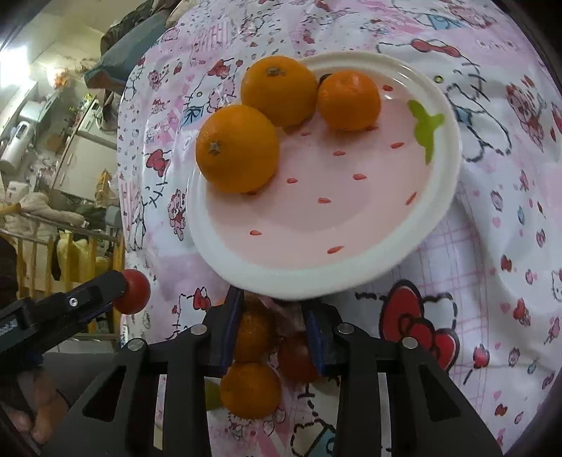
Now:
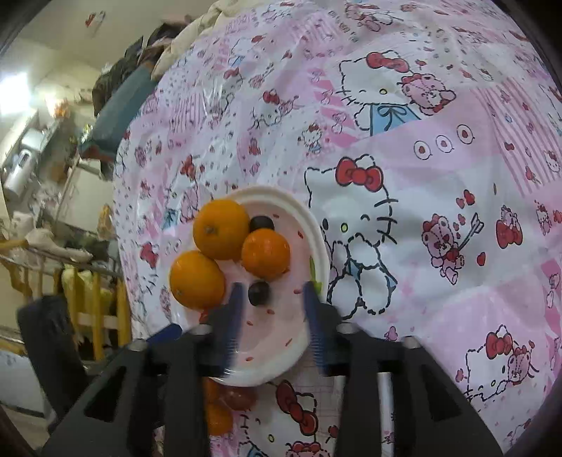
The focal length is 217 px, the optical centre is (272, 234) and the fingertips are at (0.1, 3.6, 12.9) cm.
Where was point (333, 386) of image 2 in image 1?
[481, 271]
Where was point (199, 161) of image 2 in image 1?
[234, 60]
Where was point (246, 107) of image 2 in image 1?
[293, 13]
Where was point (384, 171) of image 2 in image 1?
[459, 50]
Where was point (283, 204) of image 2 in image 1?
[360, 64]
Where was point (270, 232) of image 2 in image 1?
[357, 74]
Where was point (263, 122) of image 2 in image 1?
[316, 20]
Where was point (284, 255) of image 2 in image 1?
[377, 97]
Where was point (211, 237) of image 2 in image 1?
[277, 78]
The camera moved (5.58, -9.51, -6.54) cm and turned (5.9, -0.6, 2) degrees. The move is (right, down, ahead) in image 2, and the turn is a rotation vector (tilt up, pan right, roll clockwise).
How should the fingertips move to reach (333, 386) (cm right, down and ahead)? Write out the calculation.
Same point in image 1: (481, 271)
Lens distortion: too large to triangulate
Estimated depth ≈ 13.0 cm
Right of the camera ≈ 4.6 cm
Down from the camera ≈ 11.6 cm
From the fingertips = (right, down, depth) - fingertips = (4.6, 11.6, 13.0) - (0.1, 3.6, 12.9) = (4.5, 8.0, 0.1) cm
Between the fingers? no
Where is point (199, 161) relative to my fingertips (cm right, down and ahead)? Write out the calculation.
Same point in image 1: (234, 60)
Lens distortion: too large to triangulate
Estimated depth ≈ 30.6 cm
Right of the camera ≈ -11.1 cm
Down from the camera ≈ -11.1 cm
From the fingertips = (right, down, depth) - fingertips = (-11.1, -11.1, 30.6) - (0.1, 3.6, 12.9) = (-11.2, -14.7, 17.7) cm
Between the fingers? no
